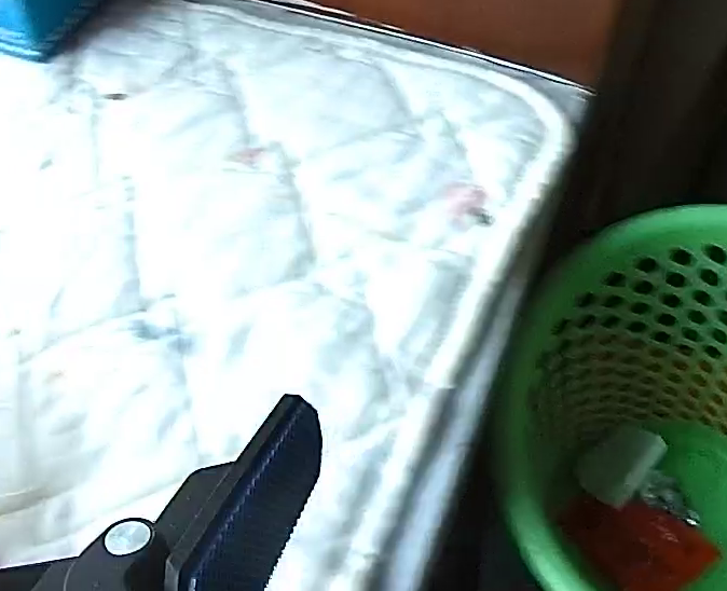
> Between pixel (630,261) and pixel (385,256), which is nearer the lens?
A: pixel (630,261)
B: pixel (385,256)
B
> farther from camera: pixel (250,378) or pixel (191,44)?
A: pixel (250,378)
B: pixel (191,44)
B
> farther from camera: pixel (611,28) or pixel (593,149)?
A: pixel (611,28)
B: pixel (593,149)
B
> Range to pixel (106,151)?
A: 12.5 centimeters
B: 20.2 centimeters
C: 32.4 centimeters
D: 7.8 centimeters
C
> Give an estimate of the distance between pixel (611,28) and pixel (630,261).
A: 2.3 centimeters
B: 13.6 centimeters
C: 4.2 centimeters
D: 7.6 centimeters
B
